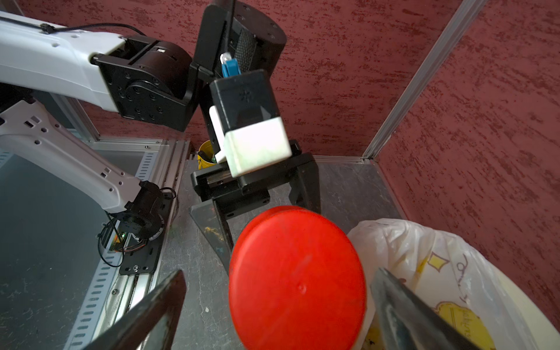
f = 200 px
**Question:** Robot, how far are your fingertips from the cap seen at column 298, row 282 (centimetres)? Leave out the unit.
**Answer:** 1.6

